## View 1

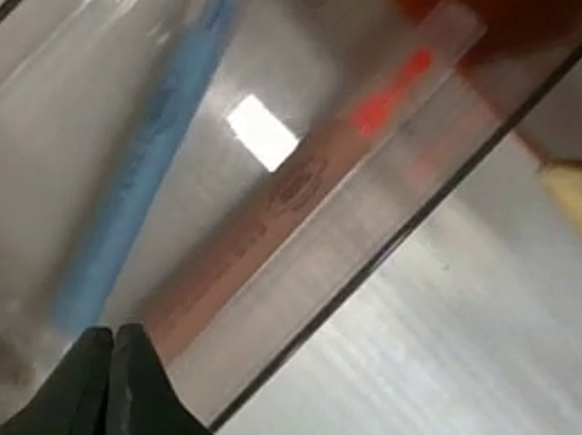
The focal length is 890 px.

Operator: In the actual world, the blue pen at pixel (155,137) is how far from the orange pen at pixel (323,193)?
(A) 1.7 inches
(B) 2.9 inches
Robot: (A)
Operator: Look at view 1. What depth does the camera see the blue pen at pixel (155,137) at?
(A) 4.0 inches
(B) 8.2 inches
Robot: (B)
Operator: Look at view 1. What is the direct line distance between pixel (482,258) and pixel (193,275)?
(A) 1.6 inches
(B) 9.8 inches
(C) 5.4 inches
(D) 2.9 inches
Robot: (D)
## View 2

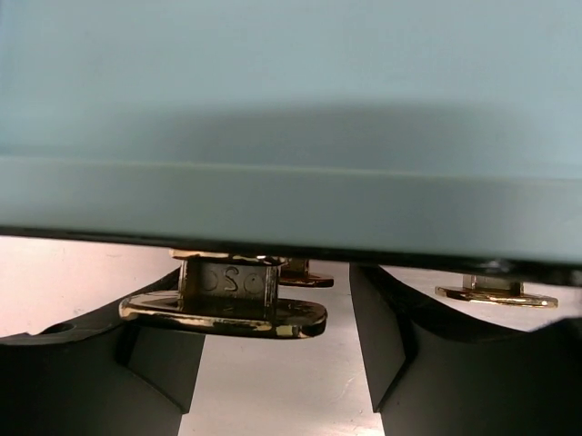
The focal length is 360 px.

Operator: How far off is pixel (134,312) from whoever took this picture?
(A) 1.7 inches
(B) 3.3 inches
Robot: (B)
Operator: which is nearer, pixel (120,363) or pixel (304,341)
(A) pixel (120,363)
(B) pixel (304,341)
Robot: (A)
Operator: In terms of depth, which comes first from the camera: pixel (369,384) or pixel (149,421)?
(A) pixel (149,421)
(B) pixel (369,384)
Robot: (A)
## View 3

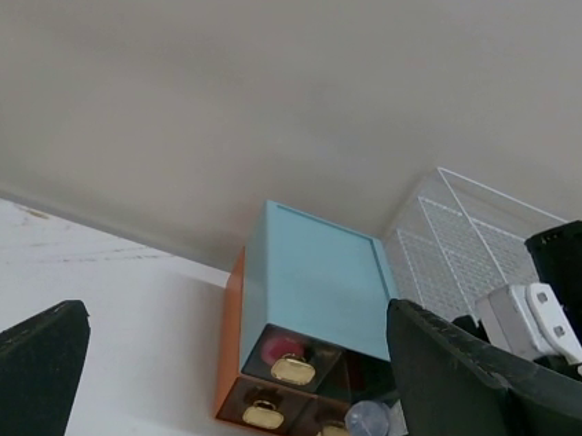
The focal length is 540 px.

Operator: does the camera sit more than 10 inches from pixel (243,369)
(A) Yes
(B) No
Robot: (A)
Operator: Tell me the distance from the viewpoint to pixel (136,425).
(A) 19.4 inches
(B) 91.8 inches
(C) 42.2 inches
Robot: (A)
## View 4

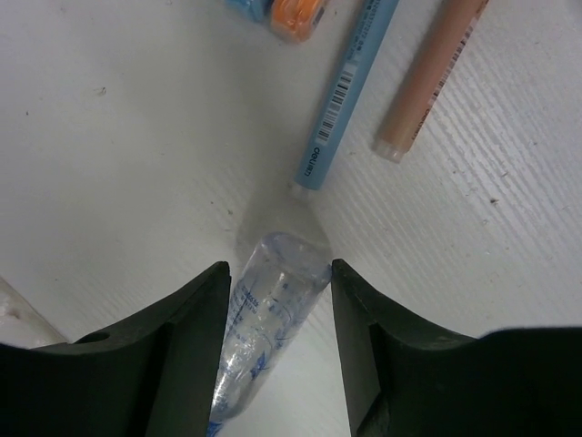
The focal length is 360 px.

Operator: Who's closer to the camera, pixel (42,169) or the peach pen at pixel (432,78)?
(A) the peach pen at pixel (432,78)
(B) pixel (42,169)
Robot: (A)
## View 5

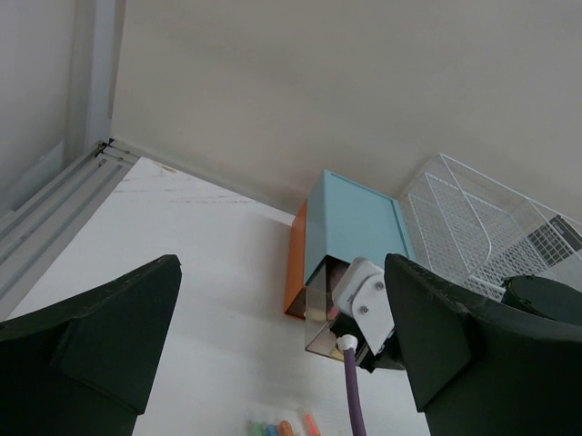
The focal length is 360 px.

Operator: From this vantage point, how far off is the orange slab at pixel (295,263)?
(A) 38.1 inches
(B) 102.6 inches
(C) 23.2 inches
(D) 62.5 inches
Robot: (C)
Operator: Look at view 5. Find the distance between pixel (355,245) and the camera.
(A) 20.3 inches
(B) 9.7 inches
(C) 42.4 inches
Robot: (A)
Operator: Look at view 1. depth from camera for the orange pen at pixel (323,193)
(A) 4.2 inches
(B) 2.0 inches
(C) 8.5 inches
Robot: (C)
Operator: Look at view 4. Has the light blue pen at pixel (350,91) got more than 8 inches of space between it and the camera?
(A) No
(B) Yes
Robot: (A)
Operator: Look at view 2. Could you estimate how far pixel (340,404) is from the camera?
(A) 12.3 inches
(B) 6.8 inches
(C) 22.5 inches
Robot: (B)
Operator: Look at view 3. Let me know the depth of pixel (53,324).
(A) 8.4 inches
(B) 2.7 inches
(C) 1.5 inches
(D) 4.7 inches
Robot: (D)
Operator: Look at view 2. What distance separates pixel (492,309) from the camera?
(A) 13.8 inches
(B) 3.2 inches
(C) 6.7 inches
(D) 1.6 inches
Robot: (C)
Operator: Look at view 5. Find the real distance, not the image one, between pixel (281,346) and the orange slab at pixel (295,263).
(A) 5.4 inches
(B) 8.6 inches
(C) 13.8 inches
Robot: (A)
